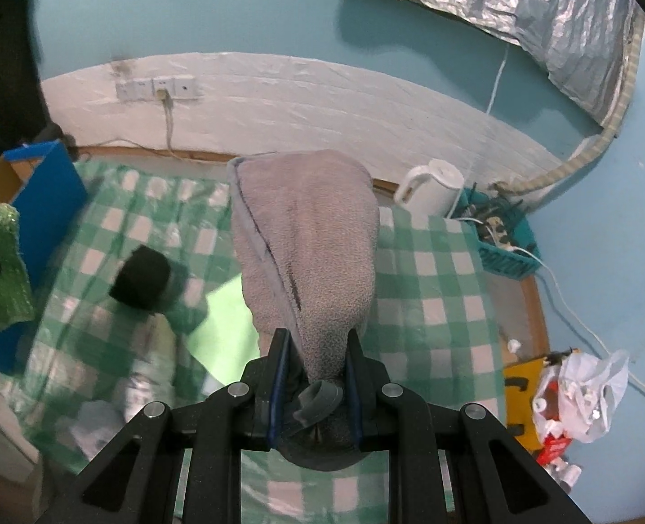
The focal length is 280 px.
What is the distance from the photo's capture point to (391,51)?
1.838 ft

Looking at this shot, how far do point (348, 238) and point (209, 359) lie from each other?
205mm

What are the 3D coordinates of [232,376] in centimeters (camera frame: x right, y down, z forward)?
(-8.6, 10.9, 24.0)

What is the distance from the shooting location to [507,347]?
740 mm

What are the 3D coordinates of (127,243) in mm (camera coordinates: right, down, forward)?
(-249, -25, 292)

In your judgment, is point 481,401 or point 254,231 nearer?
point 254,231

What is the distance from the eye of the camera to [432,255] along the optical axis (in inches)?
14.58

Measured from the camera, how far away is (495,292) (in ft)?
2.809

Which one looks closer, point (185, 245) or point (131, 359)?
point (131, 359)

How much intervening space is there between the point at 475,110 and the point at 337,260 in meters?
0.831

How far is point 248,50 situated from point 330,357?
81.5 centimetres

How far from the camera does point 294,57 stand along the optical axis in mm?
605

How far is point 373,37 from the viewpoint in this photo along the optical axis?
1.751ft

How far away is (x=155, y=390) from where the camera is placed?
0.182 meters

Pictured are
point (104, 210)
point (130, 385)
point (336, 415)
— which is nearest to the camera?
point (336, 415)

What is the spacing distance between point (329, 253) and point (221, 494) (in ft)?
0.352

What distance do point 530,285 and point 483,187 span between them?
0.418 metres

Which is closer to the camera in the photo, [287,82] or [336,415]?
[336,415]

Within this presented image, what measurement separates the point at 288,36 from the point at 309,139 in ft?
1.165

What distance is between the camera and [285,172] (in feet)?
0.580

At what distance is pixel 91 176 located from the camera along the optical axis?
0.328 metres

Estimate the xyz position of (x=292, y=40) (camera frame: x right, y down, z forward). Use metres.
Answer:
(-0.074, -0.588, 0.560)

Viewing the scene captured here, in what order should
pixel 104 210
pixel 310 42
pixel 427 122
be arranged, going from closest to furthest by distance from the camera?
pixel 104 210
pixel 310 42
pixel 427 122
